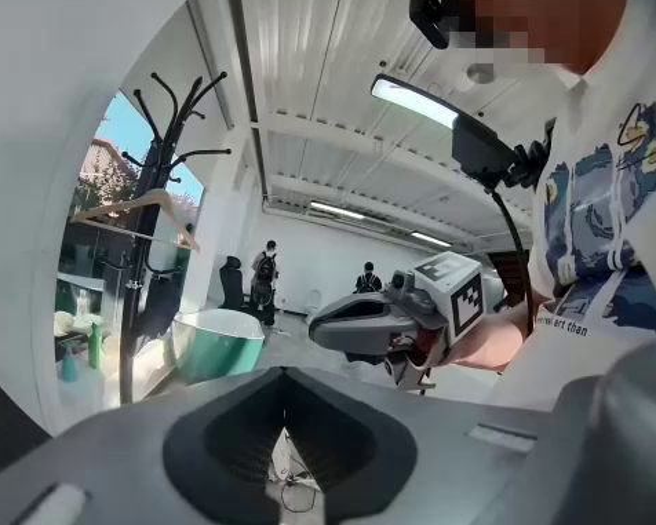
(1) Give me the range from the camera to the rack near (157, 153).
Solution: approx. 0.47 m
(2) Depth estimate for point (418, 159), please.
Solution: approx. 2.53 m
